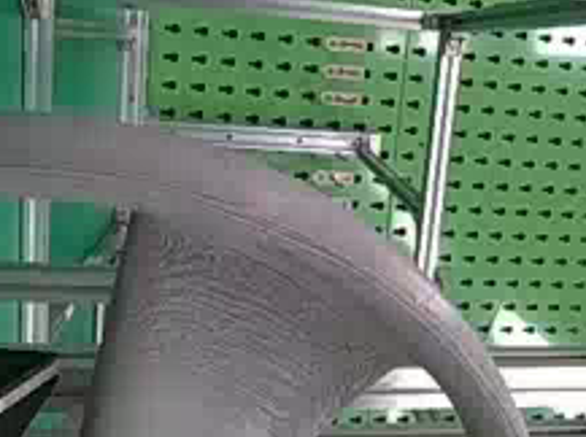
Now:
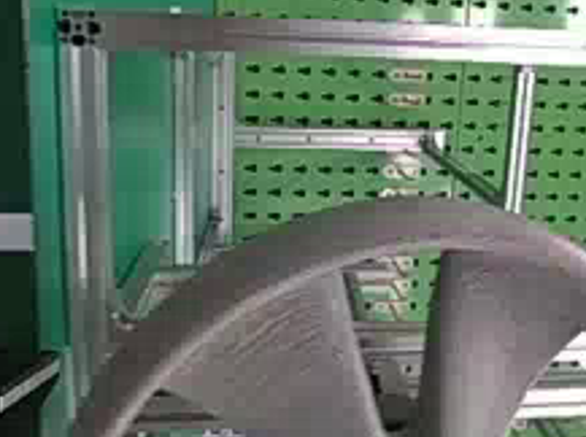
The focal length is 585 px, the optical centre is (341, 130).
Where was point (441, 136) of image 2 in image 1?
[377, 139]
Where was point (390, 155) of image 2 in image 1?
[321, 159]
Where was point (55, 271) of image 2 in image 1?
out of view
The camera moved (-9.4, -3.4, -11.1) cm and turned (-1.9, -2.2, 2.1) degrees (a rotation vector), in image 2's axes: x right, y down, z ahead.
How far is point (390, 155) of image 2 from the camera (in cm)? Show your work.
In image 1: (321, 159)
Lens distortion: small
Without the rotation = (321, 159) rotated by (1.9, 2.2, -2.1) degrees = (344, 140)
Parallax in x = 344 - 390 = -46 px
Pixels from centre = 344 - 341 = 3 px
Depth = (focal length * move right - pixels from centre * move ahead) / parallax = (585 * (-9.4) - 3 * (-11.1)) / (-46) = (-5499 - (-33.3)) / (-46) = -5465.7 / (-46) = 118.8 cm
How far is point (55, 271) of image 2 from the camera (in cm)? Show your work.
In image 1: out of view, so can't triangulate
Estimated depth: about 31.6 cm
